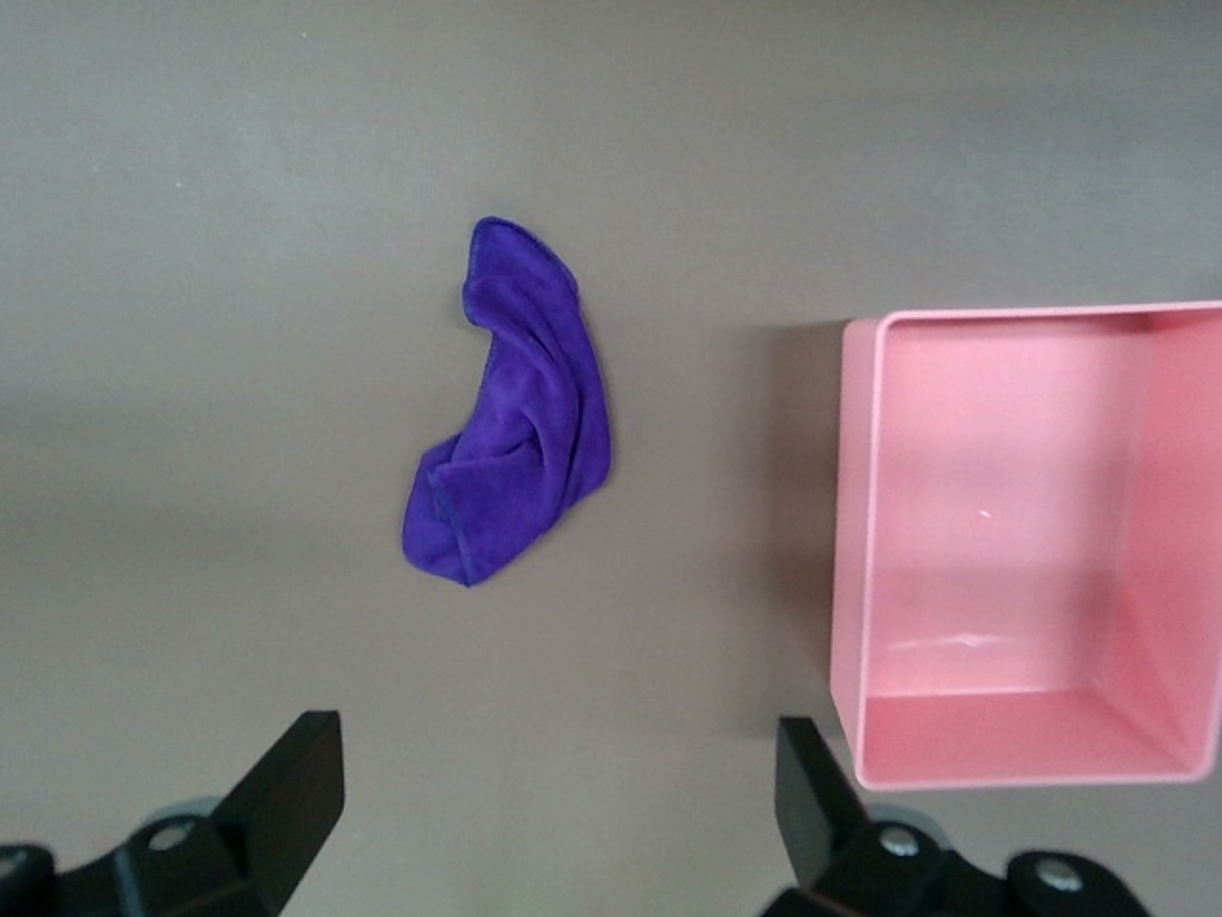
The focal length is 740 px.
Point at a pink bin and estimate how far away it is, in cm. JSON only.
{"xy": [1028, 616], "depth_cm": 57.4}
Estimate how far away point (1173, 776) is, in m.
0.50
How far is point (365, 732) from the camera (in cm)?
60.8
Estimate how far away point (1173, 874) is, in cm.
63.5
